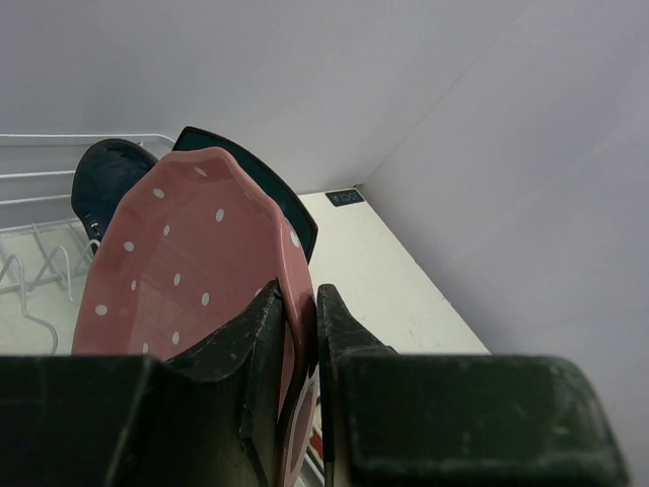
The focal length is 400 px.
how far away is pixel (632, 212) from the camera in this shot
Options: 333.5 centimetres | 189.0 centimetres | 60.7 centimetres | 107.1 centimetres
60.7 centimetres
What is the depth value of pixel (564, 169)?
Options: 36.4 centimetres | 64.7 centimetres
64.7 centimetres
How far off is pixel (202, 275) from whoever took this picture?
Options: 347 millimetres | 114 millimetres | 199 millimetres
199 millimetres
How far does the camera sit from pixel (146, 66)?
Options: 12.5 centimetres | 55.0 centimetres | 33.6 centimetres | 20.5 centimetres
33.6 centimetres
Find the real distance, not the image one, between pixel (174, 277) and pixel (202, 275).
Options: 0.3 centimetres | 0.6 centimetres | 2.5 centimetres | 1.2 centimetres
2.5 centimetres
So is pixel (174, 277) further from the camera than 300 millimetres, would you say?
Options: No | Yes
No
